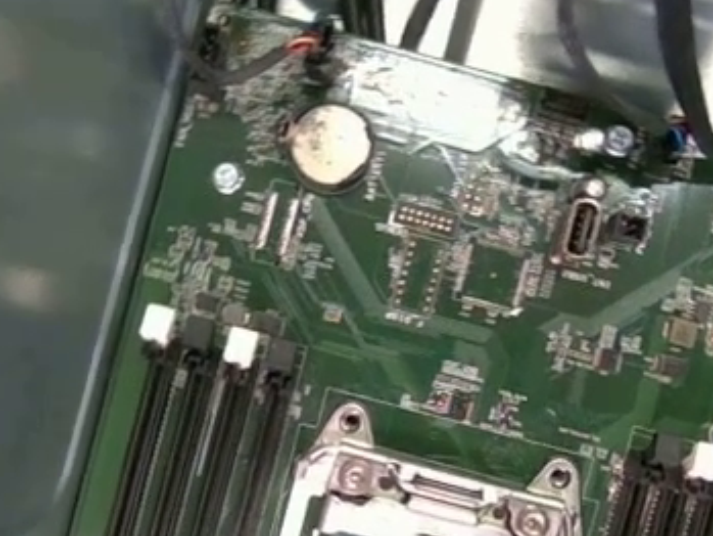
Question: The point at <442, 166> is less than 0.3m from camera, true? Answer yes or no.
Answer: yes

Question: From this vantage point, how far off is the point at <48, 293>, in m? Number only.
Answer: 0.17

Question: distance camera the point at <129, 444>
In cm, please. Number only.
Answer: 20

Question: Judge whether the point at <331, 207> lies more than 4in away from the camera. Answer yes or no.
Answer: yes

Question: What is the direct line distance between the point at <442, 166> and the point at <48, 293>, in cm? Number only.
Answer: 10

